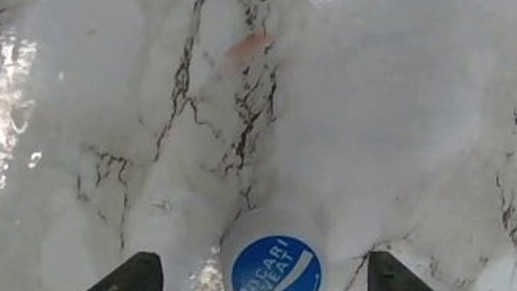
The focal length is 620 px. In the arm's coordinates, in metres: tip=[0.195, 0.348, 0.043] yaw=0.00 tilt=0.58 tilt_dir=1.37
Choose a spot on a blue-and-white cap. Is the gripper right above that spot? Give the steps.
Blue-and-white cap: at (275, 274)
Going straight down, the gripper lands at: (256, 243)
Gap right in the image ~ 0.005 m
Gap up in the image ~ -0.009 m
Image right, in the arm's axes = (cos(yaw), sin(yaw)) = (cos(0.00), sin(0.00)) = (1.000, 0.000)
Image up, in the arm's axes = (-sin(yaw), cos(yaw)) = (0.000, 1.000)
Move = gap right * image right + gap up * image up = 0.005 * (1.000, 0.000) + (-0.009) * (0.000, 1.000) = (0.005, -0.009) m
Target = tip + move = (0.195, 0.348) + (0.005, -0.009) = (0.200, 0.339) m
Distance to move = sqrt(0.005**2 + (-0.009)**2) = 0.010 m
Lined up (within 0.02 m)? 0.010 < 0.02, so yes
